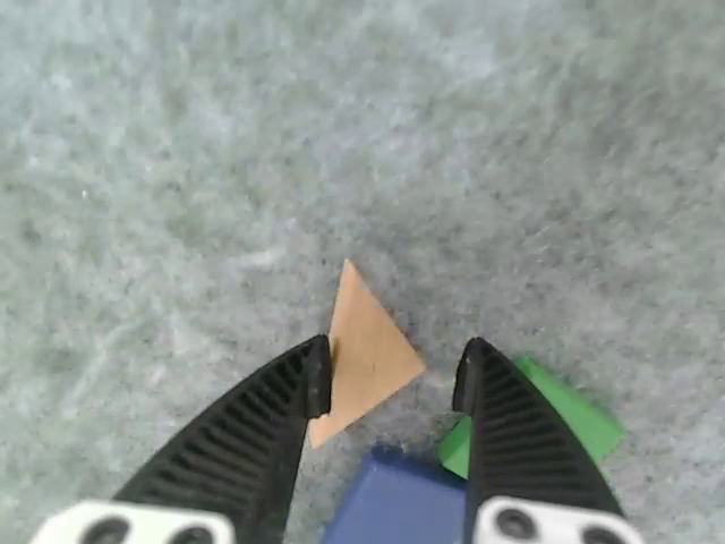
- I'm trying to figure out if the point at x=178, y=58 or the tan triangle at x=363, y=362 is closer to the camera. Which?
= point at x=178, y=58
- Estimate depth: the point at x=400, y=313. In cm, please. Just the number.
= 13.0
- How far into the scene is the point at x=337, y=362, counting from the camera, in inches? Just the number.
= 5.1
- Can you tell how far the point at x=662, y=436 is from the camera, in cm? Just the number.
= 15.0
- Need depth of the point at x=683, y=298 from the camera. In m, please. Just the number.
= 0.137
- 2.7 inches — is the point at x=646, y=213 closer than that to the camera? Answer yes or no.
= no
